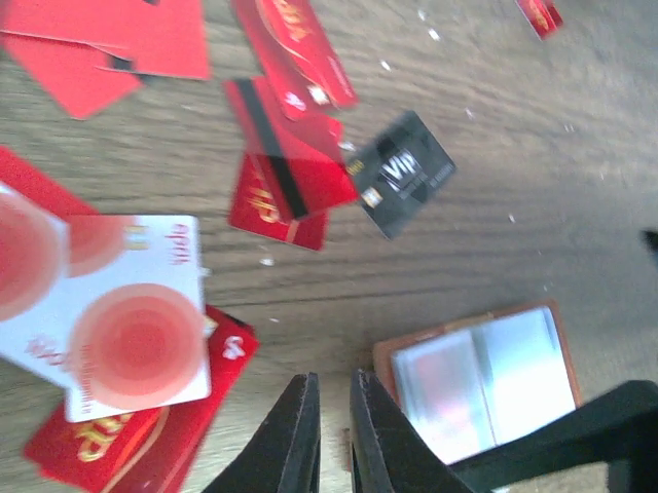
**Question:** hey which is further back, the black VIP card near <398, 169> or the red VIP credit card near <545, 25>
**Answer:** red VIP credit card

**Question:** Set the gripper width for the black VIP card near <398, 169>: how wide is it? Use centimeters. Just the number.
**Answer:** 5.2

